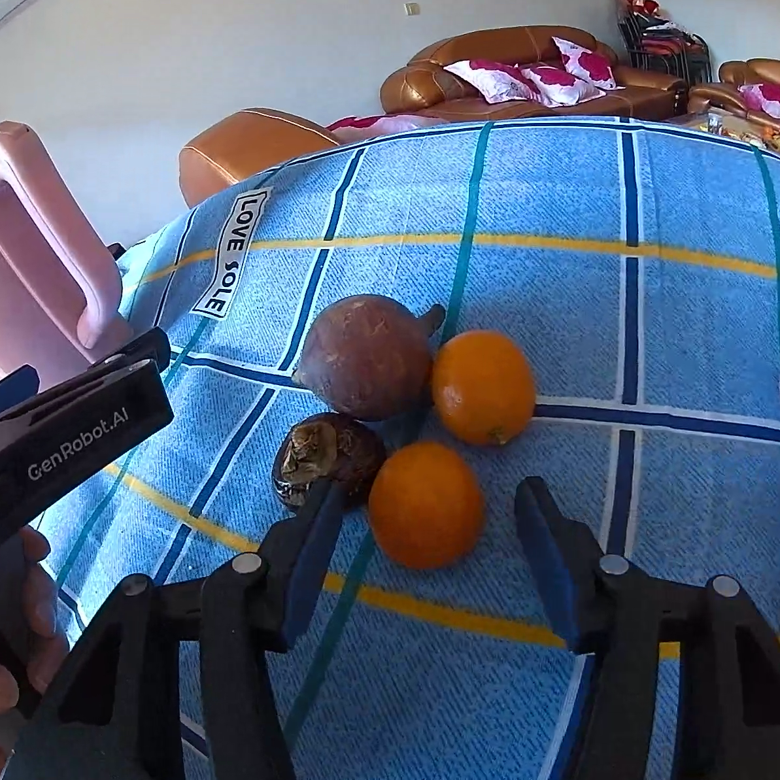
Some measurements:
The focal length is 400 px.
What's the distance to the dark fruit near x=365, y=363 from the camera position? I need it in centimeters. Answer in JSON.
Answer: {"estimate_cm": 12.3}
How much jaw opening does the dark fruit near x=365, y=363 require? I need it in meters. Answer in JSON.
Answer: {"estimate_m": 0.044}
